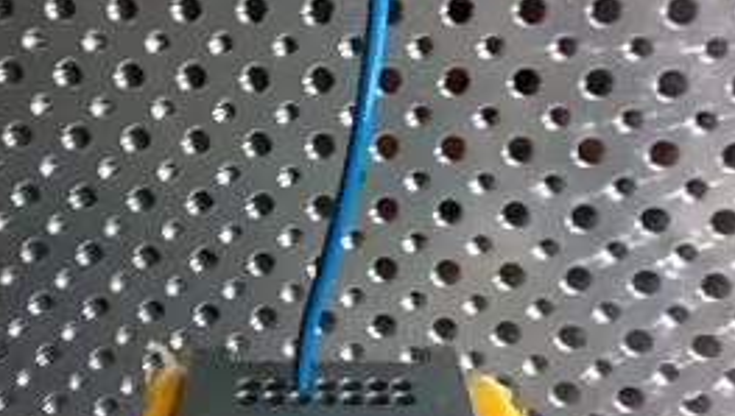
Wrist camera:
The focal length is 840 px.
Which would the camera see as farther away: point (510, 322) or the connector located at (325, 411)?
Point (510, 322).
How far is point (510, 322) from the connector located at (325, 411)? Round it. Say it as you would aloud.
Seventeen centimetres.
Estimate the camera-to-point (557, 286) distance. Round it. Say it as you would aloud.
Twenty-seven centimetres.
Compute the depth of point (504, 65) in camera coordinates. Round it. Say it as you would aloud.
Twenty-five centimetres.
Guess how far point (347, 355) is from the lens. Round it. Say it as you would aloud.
Twenty-eight centimetres.
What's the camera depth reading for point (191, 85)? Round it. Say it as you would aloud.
Twenty-seven centimetres.
